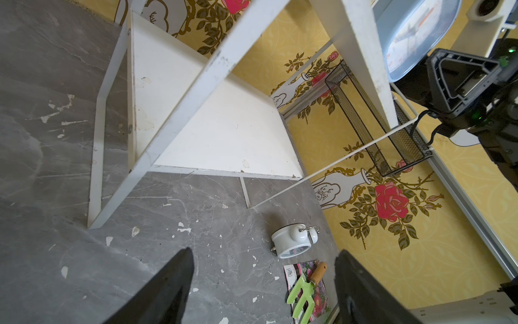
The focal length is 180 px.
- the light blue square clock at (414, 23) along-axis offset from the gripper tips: 6.5 in.
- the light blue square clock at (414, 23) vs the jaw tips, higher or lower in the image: Higher.
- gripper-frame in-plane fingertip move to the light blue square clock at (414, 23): 6.3 in right, then 4.7 in up.
